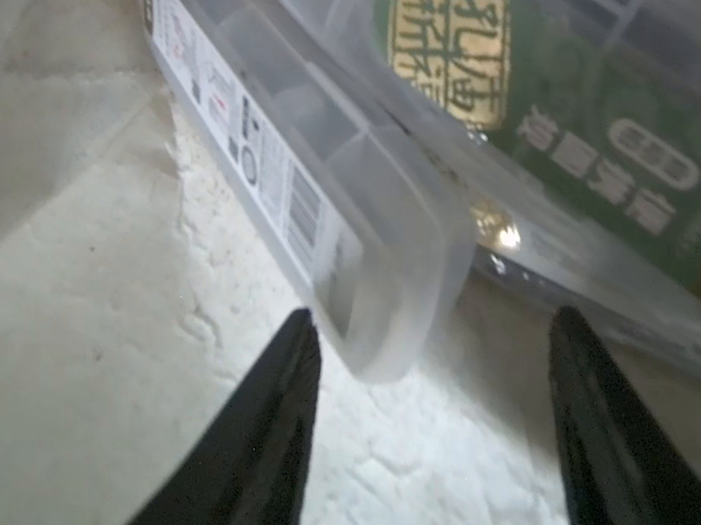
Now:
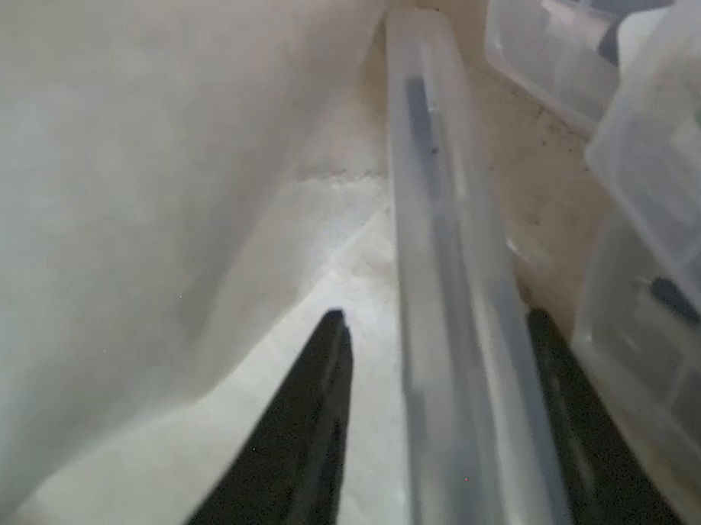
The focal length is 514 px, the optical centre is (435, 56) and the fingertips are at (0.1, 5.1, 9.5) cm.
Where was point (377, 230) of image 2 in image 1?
[140, 122]
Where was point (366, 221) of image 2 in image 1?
[125, 113]
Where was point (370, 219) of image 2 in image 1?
[130, 111]
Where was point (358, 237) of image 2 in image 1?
[118, 129]
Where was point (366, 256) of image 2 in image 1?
[131, 146]
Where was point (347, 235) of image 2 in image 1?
[104, 128]
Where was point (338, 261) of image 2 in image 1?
[99, 154]
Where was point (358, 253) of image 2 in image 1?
[121, 145]
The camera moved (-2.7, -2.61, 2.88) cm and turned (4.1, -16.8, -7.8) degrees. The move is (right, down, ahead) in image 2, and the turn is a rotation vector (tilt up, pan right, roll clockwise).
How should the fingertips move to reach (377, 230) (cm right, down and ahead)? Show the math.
Match in image 1: (140, 122)
Lens distortion: small
Corrected for the turn = (140, 122) rotated by (-4.1, 16.8, 7.8) degrees = (306, 123)
Disparity in y = 123 − 230 = -107 px
Pixels from centre = 123 − 56 = 67 px
Depth = (focal length × move down − pixels from centre × move ahead) ÷ disparity = (514 × (-2.61) − 67 × 2.88) ÷ (-107) = (-1341.54 − 192.96) ÷ (-107) = -1534.5 ÷ (-107) = 14.3 cm
Right of the camera ≈ -1.6 cm
Down from the camera ≈ 4.5 cm
Offset = (right, down, depth) − fingertips = (-1.6, 4.5, 14.3) − (0.1, 5.1, 9.5) = (-1.7, -0.6, 4.8) cm
If I closed now, would that point be between the fingertips? no
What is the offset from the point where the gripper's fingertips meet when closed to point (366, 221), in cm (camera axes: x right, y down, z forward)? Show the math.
Match in image 1: (125, 113)
Lens distortion: small
Corrected for the turn = (125, 113) rotated by (-4.1, 16.8, 7.8) degrees = (296, 113)
Disparity in y = 113 − 221 = -108 px
Pixels from centre = 113 − 56 = 57 px
Depth = (focal length × move down − pixels from centre × move ahead) ÷ disparity = (514 × (-2.61) − 57 × 2.88) ÷ (-108) = (-1341.54 − 164.16) ÷ (-108) = -1505.7 ÷ (-108) = 13.9 cm
Right of the camera ≈ -1.9 cm
Down from the camera ≈ 4.2 cm
Offset = (right, down, depth) − fingertips = (-1.9, 4.2, 13.9) − (0.1, 5.1, 9.5) = (-2.0, -0.9, 4.4) cm
If I closed now, would that point be between the fingertips? no
